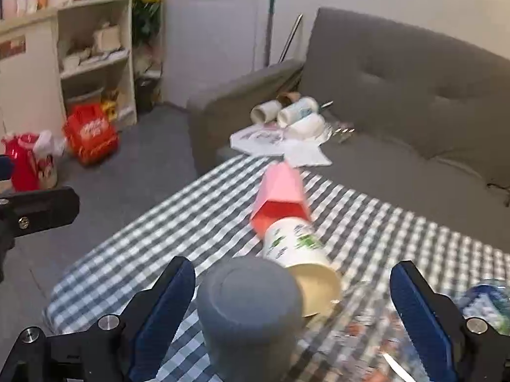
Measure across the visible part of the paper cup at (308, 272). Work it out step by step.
Actual span ~ 9.9 cm
Endpoints: (274, 222), (332, 307)
Span in the image = sqrt((332 - 274)**2 + (307 - 222)**2) = 103 px
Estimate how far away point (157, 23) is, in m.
1.575
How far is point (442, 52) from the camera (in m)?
0.898
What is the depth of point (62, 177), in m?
1.150
